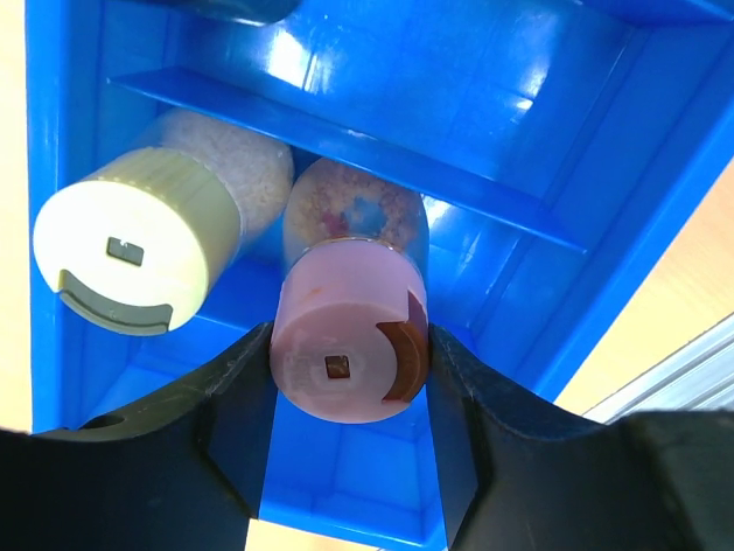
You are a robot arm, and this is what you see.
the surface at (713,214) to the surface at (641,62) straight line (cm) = 10
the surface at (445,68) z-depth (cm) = 20
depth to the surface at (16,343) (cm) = 28
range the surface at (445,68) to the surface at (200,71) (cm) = 11
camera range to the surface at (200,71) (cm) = 20
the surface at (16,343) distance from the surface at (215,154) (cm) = 22
